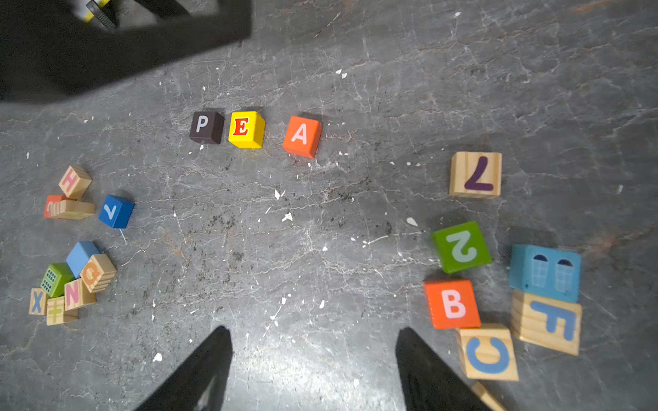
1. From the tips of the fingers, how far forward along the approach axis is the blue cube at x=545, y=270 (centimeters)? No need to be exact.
Something like 5 cm.
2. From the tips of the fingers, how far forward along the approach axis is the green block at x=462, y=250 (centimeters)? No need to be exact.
Something like 7 cm.
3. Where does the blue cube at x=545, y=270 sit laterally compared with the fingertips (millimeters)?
About 147 mm right, I think.
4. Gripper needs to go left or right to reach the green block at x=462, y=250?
Confirmed: right.
